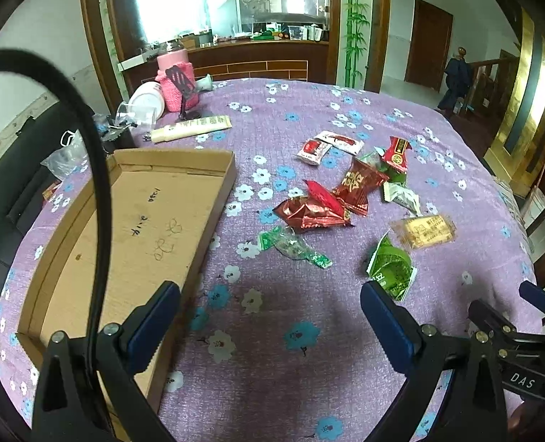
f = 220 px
Point (339,188) — depth in millimeters? No need to be exact. Answer: 237
From this vantage point, how far off is point (327,229) in millimeters? No need to be exact. Answer: 219
How far into the scene is point (202,307), counting from the camera in millimeters? No need to be exact. Answer: 170
For this image, is the camera closer to point (254,296) or not, when compared with point (375,50)? Answer yes or no. Answer: Yes.
What's the distance from my viewpoint to point (315,125) in millimeters? No need to be exact. Answer: 349
Could you tell me how far apart point (315,125) and point (202,307) really are in millimeters? No need to be exact. Answer: 326
Find the distance between point (166,117) and the camera. Report lengths in millimeters. No need to be exact. Answer: 404
How far apart are point (327,229) and point (339,188) in real space, point to point in millimeters? No need to be exact. Answer: 52
